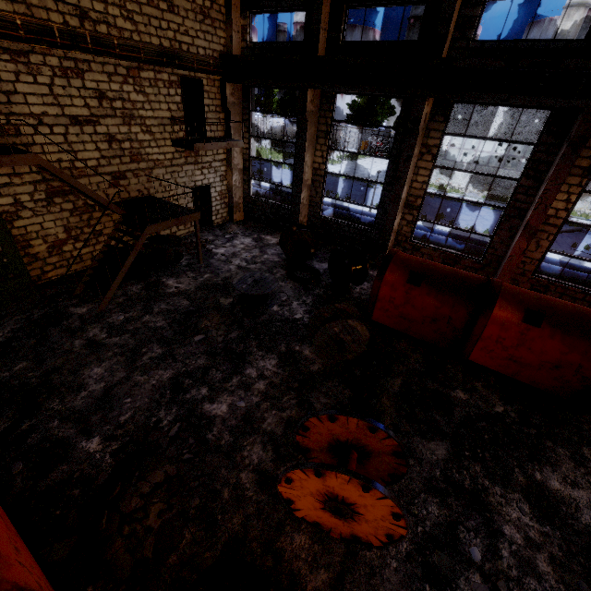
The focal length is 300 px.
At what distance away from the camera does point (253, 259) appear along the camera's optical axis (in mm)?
13266

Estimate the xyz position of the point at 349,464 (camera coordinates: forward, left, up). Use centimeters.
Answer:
(482, -88, -276)

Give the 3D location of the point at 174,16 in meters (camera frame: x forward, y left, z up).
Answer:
(10.88, 4.44, 10.29)

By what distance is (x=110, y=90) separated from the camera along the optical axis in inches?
395

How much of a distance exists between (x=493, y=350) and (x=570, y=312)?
195 centimetres

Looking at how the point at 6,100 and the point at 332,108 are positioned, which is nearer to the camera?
the point at 6,100

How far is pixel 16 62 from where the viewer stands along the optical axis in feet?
26.3

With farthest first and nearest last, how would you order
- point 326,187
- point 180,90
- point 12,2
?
point 326,187 > point 180,90 > point 12,2

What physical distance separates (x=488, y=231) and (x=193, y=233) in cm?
1857

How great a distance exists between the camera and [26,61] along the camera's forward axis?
8164 millimetres

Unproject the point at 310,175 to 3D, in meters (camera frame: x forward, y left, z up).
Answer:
(13.87, -0.72, 5.61)

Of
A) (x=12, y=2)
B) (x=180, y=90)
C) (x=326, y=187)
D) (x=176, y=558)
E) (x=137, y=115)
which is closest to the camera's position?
(x=176, y=558)

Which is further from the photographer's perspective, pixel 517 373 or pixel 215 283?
pixel 215 283

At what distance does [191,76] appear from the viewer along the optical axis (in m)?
12.2

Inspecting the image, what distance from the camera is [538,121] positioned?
25.8 metres

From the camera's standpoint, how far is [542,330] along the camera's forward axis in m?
7.45

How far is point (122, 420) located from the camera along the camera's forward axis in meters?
6.34

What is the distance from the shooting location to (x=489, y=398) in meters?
7.67

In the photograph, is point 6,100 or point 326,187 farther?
point 326,187

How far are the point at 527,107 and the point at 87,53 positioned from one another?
13695 millimetres

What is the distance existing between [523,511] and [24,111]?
15.4 meters

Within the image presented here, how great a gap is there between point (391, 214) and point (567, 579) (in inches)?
418

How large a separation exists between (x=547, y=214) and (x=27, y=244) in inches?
677
